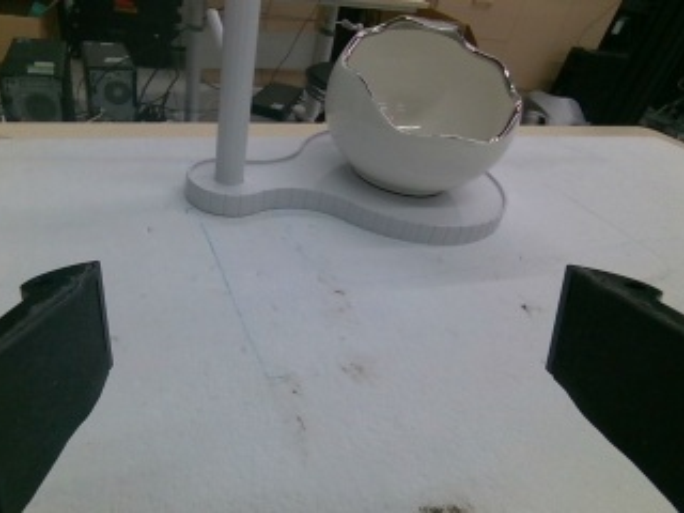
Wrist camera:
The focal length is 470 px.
From the camera's point of view, which is nearer: the tall white post at [242, 30] or the white bowl?
A: the tall white post B: the white bowl
Answer:
A
Is the width of the white bowl above 4 inches?
A: Yes B: No
Answer:
A
